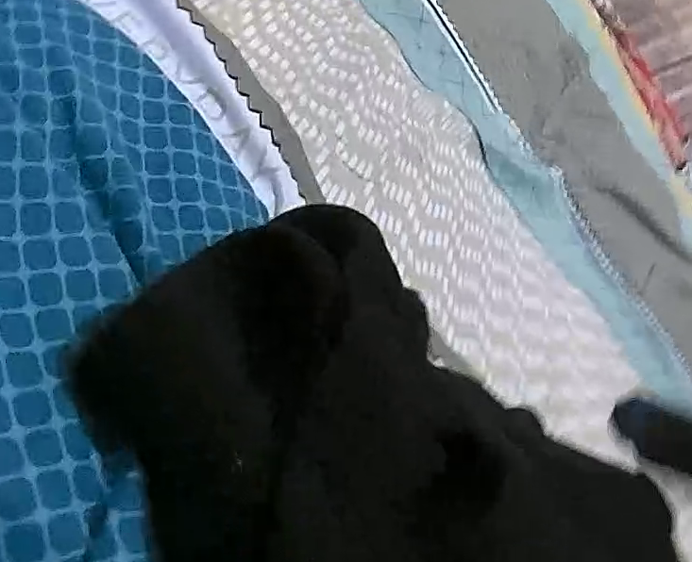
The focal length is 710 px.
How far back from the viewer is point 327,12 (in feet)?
1.562

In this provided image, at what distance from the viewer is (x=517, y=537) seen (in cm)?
14.8

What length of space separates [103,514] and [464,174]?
43.7cm

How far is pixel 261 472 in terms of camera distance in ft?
0.522

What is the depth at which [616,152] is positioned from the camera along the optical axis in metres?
0.784

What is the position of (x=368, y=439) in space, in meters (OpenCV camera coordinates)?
(0.005, 0.037, 0.162)

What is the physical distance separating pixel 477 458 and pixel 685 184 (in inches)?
38.45

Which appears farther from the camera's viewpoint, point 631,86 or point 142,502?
point 631,86

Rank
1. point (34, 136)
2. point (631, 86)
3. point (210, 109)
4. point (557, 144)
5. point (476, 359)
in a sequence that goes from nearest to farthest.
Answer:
point (34, 136) → point (210, 109) → point (476, 359) → point (557, 144) → point (631, 86)

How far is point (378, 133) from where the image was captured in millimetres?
438

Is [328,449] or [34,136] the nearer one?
[328,449]

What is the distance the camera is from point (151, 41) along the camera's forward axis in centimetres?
28.3

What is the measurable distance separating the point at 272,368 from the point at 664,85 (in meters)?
1.510

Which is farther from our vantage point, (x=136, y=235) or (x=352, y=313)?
(x=136, y=235)

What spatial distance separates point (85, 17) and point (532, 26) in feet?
1.937

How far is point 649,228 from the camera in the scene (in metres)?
0.790

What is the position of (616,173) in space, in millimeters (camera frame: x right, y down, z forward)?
(309, -137, 774)

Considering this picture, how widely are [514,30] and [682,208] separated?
38.4 centimetres

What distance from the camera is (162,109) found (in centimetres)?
26.4

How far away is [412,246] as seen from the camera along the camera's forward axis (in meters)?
0.409

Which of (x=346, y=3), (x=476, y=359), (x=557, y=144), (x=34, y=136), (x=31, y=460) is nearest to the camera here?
(x=31, y=460)

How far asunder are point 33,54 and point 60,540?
16.4cm

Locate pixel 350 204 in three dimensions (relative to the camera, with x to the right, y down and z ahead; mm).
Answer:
(2, -41, 368)
